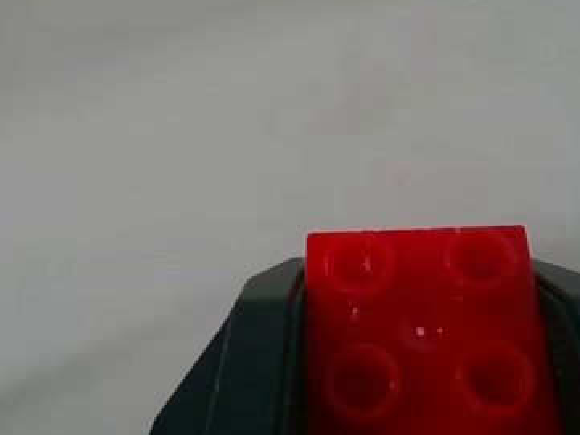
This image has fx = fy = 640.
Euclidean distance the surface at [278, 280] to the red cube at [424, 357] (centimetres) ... 2.1
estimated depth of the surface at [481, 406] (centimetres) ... 7.1
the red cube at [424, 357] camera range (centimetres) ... 7.6
